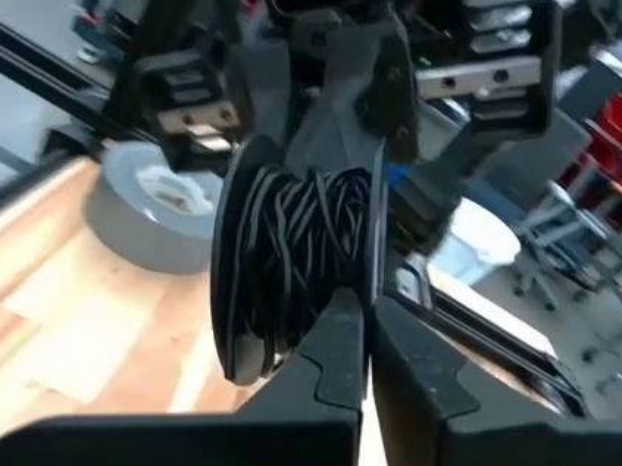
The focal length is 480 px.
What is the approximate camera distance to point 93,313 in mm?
352

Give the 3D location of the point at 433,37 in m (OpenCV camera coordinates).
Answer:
(0.050, -0.079, 0.192)

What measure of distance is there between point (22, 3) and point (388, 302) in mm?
2892

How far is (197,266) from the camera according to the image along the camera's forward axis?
441mm

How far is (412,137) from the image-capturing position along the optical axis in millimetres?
185

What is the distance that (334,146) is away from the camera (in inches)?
6.14

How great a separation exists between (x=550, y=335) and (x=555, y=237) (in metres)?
0.696

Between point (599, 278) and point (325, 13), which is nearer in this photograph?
point (325, 13)

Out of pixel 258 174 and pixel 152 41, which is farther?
pixel 152 41

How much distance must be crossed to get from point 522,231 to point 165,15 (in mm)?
3207

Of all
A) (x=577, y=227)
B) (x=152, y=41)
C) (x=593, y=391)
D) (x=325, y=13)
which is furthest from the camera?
(x=577, y=227)

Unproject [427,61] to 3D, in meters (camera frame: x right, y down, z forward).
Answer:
(0.048, -0.071, 0.194)

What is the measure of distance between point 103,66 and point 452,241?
6.005 ft

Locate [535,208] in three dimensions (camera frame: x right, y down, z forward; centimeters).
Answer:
(139.7, -15.5, 291.7)

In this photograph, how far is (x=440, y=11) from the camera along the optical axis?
19.0cm

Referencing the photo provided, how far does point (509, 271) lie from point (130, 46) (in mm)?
3639

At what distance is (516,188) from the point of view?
2826 millimetres

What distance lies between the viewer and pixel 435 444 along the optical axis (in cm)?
6.1

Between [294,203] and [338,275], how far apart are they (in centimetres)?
2.2

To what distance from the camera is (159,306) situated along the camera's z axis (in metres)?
0.395

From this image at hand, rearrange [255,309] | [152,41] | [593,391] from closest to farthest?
[255,309] → [152,41] → [593,391]

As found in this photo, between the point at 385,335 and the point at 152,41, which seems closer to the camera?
the point at 385,335

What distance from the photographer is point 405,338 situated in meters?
0.082
